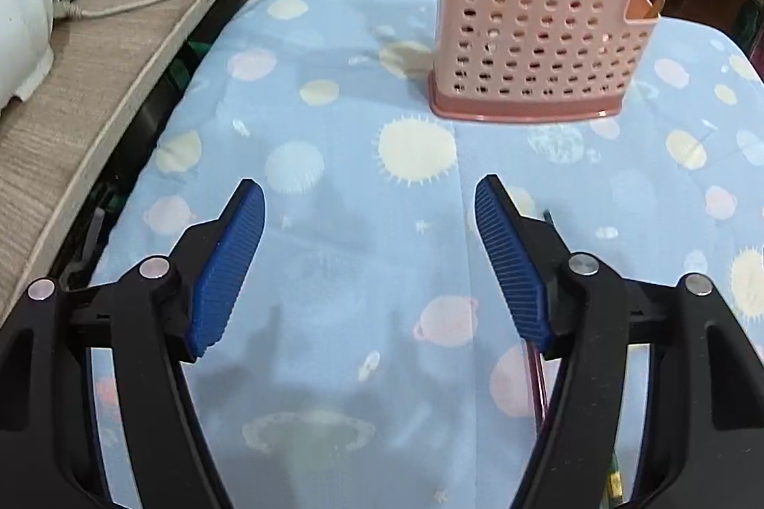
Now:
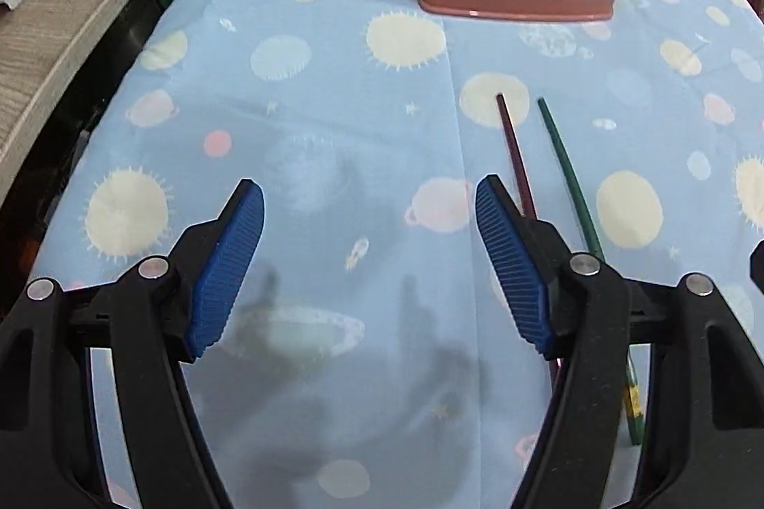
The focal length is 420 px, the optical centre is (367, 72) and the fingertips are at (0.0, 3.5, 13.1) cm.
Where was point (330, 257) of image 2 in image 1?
[344, 368]
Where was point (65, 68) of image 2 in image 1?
[83, 180]
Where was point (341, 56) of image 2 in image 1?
[353, 167]
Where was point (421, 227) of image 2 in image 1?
[429, 342]
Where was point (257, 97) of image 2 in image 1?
[272, 210]
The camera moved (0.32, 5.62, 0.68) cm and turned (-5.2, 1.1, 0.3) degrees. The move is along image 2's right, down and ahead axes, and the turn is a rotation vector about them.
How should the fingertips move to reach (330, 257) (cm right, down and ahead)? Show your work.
Same point in image 1: (344, 368)
Lens distortion: too large to triangulate
Depth ≈ 21.0 cm
Right of the camera ≈ -2.0 cm
Down from the camera ≈ 10.0 cm
Offset = (right, down, depth) - fingertips = (-2.0, 10.0, 21.0) - (0.0, 3.5, 13.1) = (-2.0, 6.5, 7.9) cm
Between the fingers? no
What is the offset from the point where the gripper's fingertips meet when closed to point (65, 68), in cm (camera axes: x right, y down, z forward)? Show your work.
Same point in image 1: (83, 180)
Lens distortion: too large to triangulate
Depth ≈ 22.8 cm
Right of the camera ≈ -20.2 cm
Down from the camera ≈ -0.3 cm
Offset = (right, down, depth) - fingertips = (-20.2, -0.3, 22.8) - (0.0, 3.5, 13.1) = (-20.2, -3.8, 9.7) cm
Between the fingers? no
